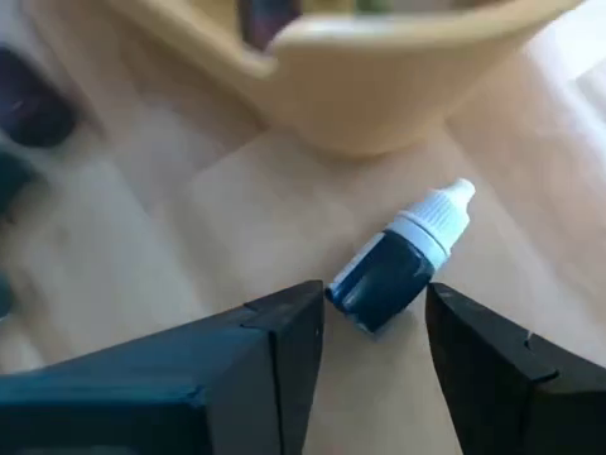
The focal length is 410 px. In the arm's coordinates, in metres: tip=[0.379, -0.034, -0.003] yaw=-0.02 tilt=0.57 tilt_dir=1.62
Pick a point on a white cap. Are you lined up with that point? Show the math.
White cap: at (436, 219)
Going straight down, the gripper lands at: (379, 297)
Error right in the image ≈ 0.015 m
Error up in the image ≈ 0.019 m
Image right, in the arm's axes = (cos(yaw), sin(yaw)) = (cos(-0.02), sin(-0.02)) = (1.000, -0.020)
Image up, in the arm's axes = (-sin(yaw), cos(yaw)) = (0.020, 1.000)
Move = error right × image right + error up × image up = 0.015 × (1.000, -0.020) + 0.019 × (0.020, 1.000) = (0.015, 0.019) m
Target = tip + move = (0.379, -0.034) + (0.015, 0.019) = (0.394, -0.015) m
Distance to move = √(0.015² + 0.019²) = 0.024 m
Lined up (within 0.02 m)? 0.024 ≥ 0.02, so no
